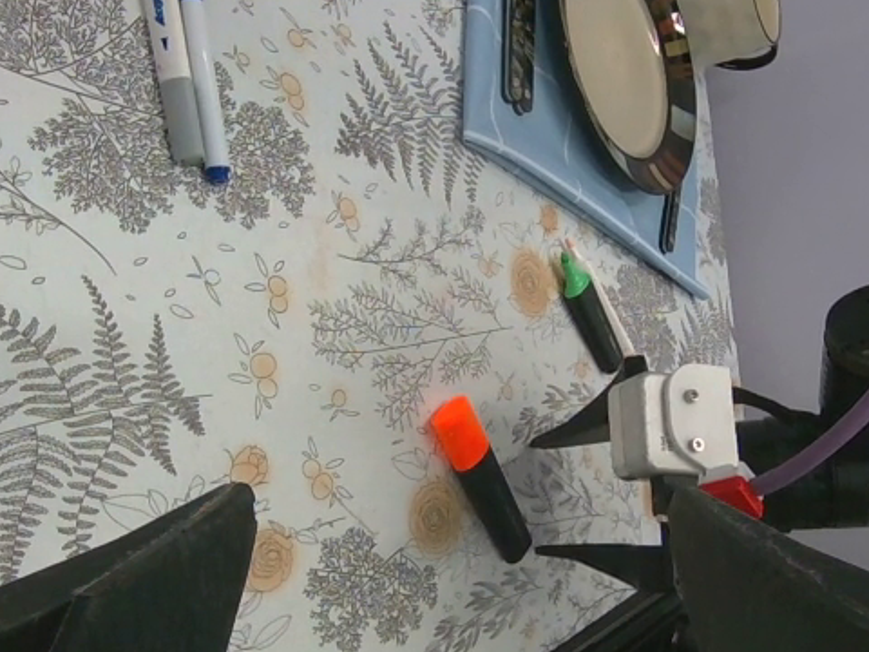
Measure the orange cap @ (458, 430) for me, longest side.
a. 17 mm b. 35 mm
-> b.
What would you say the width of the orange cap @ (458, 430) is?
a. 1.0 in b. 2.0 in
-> a.
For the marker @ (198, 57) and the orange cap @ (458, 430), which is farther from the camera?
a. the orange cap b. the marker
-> a.
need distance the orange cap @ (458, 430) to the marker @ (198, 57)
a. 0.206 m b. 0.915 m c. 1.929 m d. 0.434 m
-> a.
